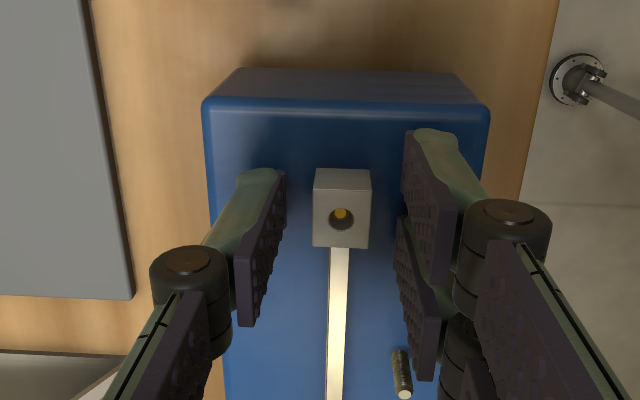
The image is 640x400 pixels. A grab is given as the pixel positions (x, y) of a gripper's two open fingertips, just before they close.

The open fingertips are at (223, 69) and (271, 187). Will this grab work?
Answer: No

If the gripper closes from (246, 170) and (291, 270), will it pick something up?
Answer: No

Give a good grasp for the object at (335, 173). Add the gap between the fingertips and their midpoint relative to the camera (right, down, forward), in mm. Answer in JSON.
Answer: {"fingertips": [[277, 198], [406, 203]], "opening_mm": 38, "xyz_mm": [6, 0, 148]}

